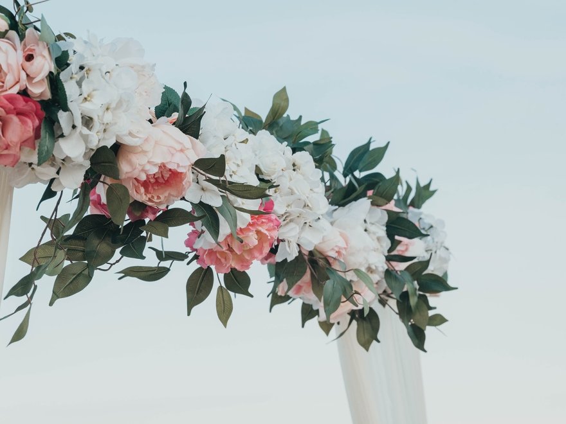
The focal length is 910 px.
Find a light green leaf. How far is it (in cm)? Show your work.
Location: (224, 305)
Edges: (221, 286), (225, 327)
Apparent size = sqrt((225 - 221)^2 + (327 - 286)^2) = 41 px
True size: about 4.9 cm
Distance from the camera = focal length * true size / apparent size = 910 * 4.9 / 41 = 108.8 cm
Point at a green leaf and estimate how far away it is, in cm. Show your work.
Location: (145, 273)
Edges: (116, 273), (168, 272)
Apparent size = sqrt((168 - 116)^2 + (273 - 272)^2) = 52 px
True size: about 5.9 cm
Distance from the camera = focal length * true size / apparent size = 910 * 5.9 / 52 = 103.2 cm
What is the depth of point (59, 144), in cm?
85.5
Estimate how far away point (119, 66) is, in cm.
90.4
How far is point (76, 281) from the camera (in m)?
0.994
